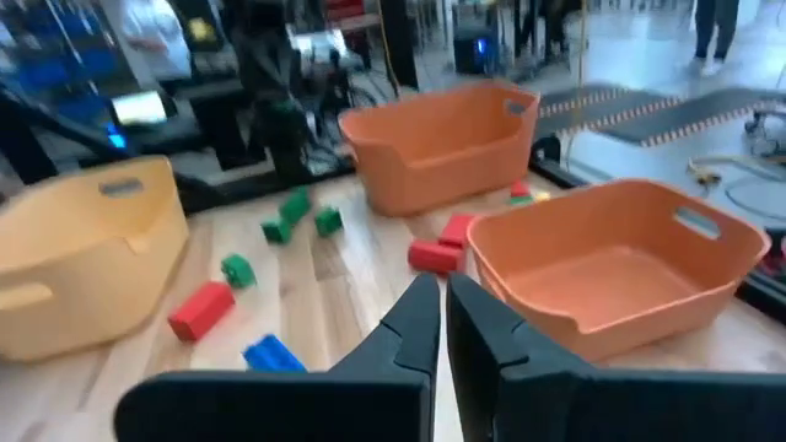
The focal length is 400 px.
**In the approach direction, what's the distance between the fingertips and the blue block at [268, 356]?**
Approximately 189 mm.

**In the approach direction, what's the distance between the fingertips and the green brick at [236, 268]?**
Approximately 320 mm.

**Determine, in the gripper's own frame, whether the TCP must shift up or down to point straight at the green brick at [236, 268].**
It's down.

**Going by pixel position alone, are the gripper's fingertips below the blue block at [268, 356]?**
No.

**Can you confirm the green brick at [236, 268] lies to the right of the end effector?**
No.

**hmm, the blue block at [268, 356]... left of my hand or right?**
I'd say left.

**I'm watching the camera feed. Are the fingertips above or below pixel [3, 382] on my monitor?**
The fingertips appear above pixel [3, 382] in the photo.

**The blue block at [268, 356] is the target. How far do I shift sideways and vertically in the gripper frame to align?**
Shift 125 mm to the left and 176 mm down.

